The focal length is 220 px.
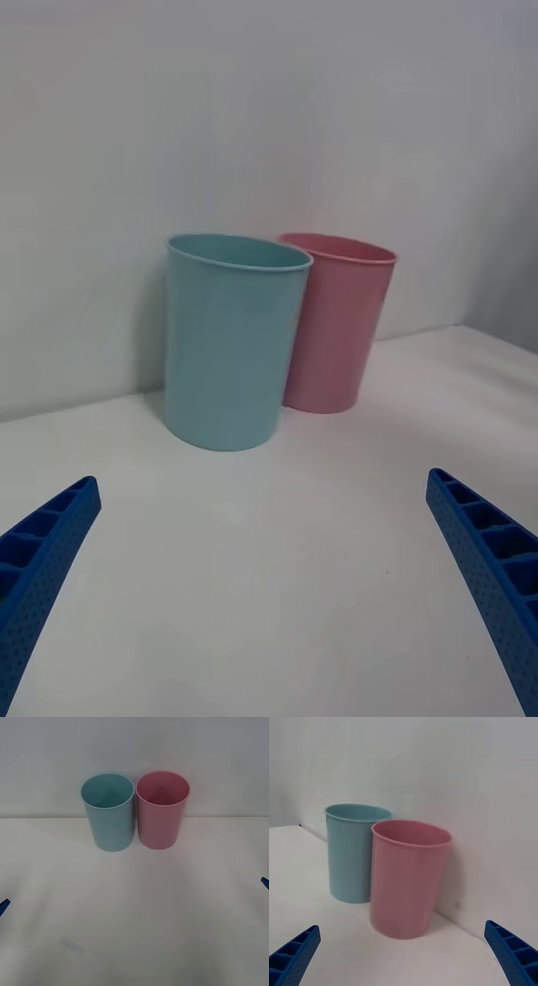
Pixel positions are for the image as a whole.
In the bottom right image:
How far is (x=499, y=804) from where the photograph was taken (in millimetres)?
415

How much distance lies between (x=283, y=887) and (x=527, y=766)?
615 millimetres

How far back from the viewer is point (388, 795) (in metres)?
0.598

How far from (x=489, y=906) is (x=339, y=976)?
1.081 ft

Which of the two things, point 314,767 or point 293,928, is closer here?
point 293,928

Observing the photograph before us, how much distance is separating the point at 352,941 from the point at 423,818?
32.0cm

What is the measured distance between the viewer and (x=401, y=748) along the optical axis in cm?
54.0

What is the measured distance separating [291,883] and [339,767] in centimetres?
39.8

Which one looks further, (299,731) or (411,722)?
(299,731)

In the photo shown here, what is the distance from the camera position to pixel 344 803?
0.748 metres

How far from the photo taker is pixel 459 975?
0.394 metres

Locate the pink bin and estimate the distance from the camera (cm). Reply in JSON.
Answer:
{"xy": [408, 879], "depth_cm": 41.3}

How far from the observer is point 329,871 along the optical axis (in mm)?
565

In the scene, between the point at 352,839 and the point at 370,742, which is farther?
the point at 370,742

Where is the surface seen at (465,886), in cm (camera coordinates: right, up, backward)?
(14.1, -7.9, -49.9)

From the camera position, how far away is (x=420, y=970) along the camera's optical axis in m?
0.393

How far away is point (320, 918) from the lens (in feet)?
1.598

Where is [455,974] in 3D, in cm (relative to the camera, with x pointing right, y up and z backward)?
(9.7, -22.9, -39.5)
